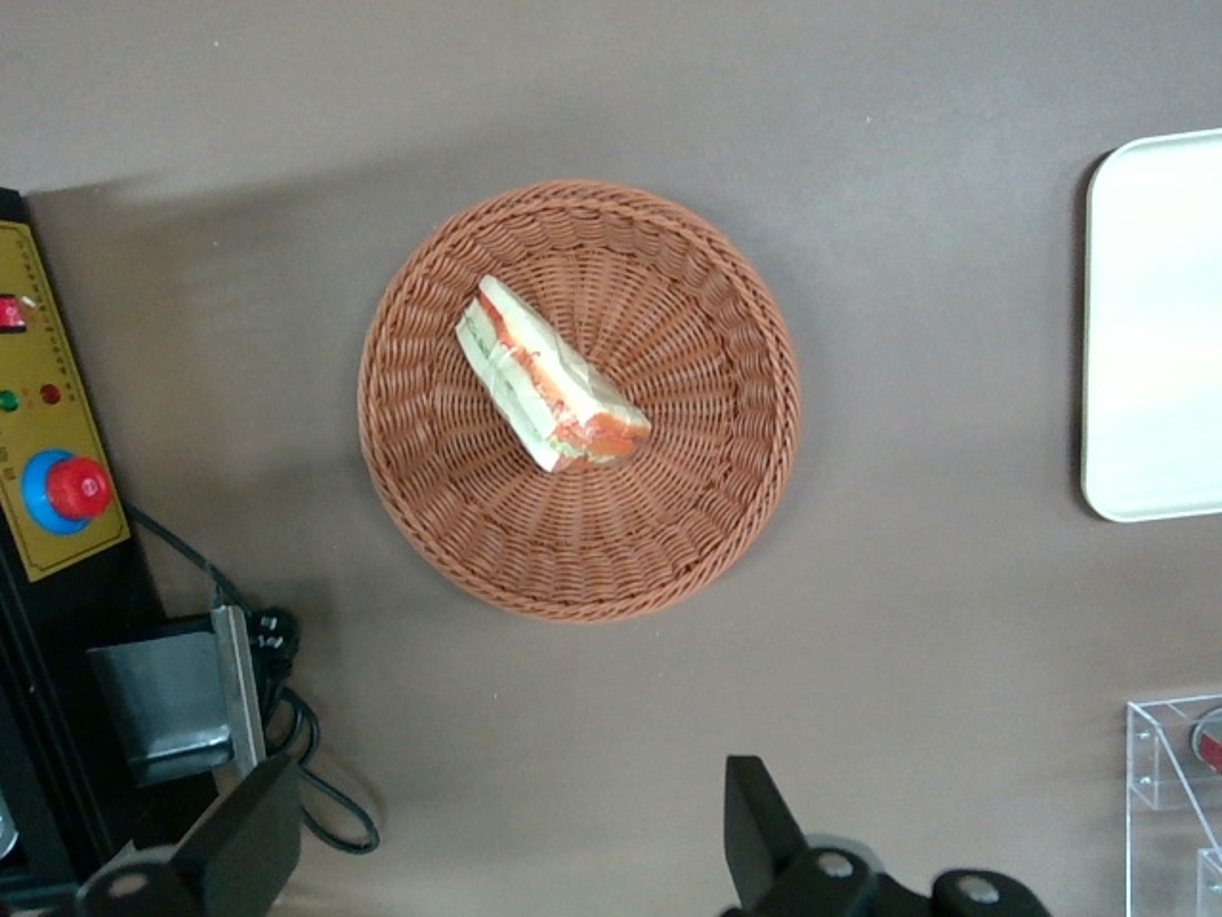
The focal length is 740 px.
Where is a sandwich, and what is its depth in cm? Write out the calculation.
Position in the image: (545, 375)
Opposite edges: (505, 419), (571, 350)
Size in pixels = √((571 - 505)² + (419 - 350)²) = 95 px
Physical size ≈ 5.7 cm
Distance = focal length · physical size / size in pixels = 740 · 5.7 / 95 = 44.4 cm
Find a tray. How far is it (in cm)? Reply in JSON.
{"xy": [1146, 344], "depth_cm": 52.2}
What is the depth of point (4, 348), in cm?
46.8
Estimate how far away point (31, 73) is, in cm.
50.3
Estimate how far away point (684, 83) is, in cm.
49.6
